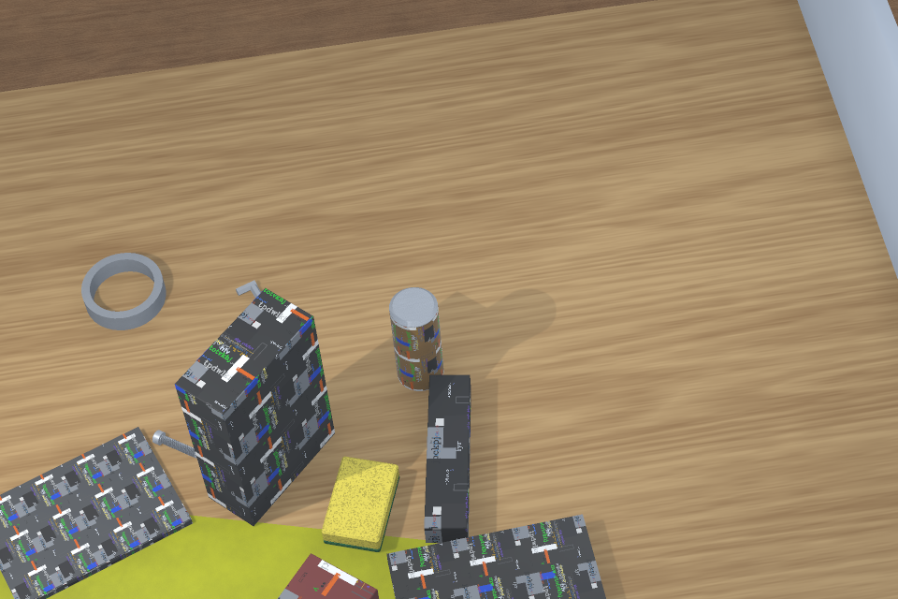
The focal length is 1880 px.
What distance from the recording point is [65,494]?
205.0 cm

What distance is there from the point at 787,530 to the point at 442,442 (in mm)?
380

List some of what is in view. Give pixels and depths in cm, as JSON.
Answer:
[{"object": "can", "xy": [416, 337], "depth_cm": 203.0}]

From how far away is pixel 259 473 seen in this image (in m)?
1.976

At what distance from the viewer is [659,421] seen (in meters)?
2.082

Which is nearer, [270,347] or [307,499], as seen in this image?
[270,347]

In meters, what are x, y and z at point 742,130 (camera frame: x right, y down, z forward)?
(0.363, -0.209, 2.324)

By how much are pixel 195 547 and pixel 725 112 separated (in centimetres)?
85.9

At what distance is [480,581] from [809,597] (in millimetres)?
342

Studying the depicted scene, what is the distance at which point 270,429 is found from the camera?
1.948 meters

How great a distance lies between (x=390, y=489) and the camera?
201.6cm

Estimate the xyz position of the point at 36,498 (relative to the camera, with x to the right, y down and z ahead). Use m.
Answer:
(-0.451, 0.217, 2.049)

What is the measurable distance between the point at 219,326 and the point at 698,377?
0.557 metres

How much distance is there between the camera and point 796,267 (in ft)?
7.209

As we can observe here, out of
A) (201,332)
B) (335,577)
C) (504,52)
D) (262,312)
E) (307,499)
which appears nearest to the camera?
(335,577)

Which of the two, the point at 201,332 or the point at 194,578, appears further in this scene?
the point at 201,332

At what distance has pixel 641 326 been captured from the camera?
215.9 cm

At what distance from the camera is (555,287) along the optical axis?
2.197 meters
